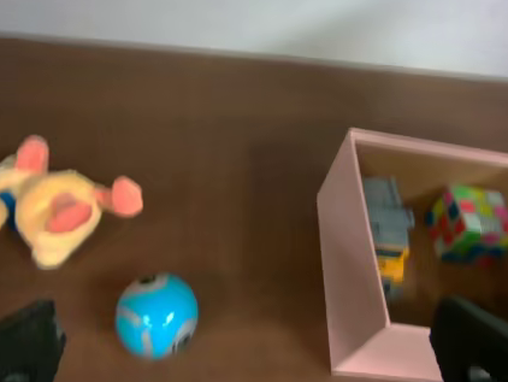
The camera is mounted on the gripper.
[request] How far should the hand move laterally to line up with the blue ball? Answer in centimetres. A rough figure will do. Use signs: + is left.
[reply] 6
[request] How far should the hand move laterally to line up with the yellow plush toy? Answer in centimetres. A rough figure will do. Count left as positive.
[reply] 15
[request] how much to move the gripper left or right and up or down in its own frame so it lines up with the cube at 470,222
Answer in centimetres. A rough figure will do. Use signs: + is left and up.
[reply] (-21, -13)
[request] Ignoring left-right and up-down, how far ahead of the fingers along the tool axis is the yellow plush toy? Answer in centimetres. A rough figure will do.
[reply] 18
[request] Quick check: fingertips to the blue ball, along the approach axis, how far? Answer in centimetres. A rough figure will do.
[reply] 13
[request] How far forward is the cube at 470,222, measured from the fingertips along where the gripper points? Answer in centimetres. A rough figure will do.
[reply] 24
